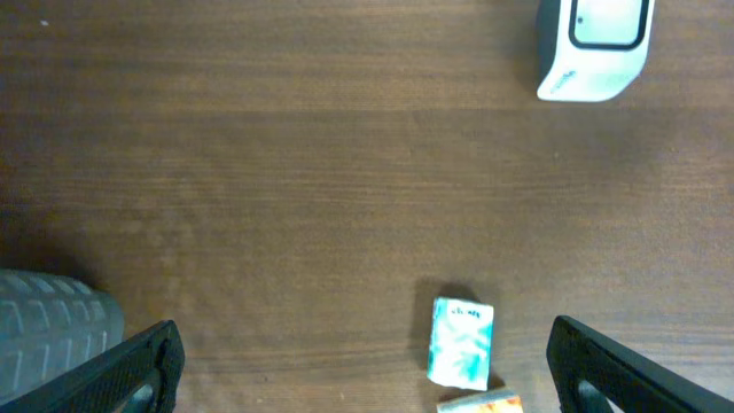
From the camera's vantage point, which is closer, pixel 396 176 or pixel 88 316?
pixel 88 316

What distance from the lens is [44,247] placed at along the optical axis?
0.377 meters

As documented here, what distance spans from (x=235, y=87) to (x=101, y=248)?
8.61 inches

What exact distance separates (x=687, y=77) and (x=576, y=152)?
6.57 inches

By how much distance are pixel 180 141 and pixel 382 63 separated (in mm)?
238

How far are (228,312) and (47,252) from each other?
0.198 meters

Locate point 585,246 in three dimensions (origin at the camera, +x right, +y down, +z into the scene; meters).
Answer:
(0.228, 0.040, 0.388)

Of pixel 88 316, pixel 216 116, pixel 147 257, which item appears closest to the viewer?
pixel 88 316

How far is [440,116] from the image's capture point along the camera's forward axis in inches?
16.19

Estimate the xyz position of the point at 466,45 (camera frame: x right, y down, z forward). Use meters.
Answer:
(0.112, -0.187, 0.427)

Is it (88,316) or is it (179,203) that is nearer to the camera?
(88,316)

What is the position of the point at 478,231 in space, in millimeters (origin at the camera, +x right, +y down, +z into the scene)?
(115, 25, 389)

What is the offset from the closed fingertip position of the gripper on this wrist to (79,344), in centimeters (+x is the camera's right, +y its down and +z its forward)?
(-22.1, 7.2, 18.7)

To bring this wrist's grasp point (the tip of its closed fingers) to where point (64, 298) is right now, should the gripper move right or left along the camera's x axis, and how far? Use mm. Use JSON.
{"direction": "left", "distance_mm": 232}

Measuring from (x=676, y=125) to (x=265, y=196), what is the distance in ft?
1.516

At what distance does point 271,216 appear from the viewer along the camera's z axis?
1.274 feet

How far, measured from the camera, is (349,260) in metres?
0.381

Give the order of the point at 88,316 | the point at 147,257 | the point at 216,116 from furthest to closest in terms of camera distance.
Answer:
the point at 216,116
the point at 147,257
the point at 88,316

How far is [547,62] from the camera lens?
0.384m

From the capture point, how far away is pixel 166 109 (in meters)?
0.407

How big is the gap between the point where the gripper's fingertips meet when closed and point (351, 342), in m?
0.289

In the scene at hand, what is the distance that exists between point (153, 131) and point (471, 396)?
429 millimetres

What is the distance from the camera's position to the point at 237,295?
0.373 metres

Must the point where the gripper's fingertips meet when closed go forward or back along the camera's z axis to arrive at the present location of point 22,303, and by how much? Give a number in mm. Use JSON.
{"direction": "forward", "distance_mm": 143}

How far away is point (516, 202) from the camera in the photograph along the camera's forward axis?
395mm

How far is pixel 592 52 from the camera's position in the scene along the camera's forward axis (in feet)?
1.168

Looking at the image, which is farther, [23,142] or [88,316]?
[23,142]
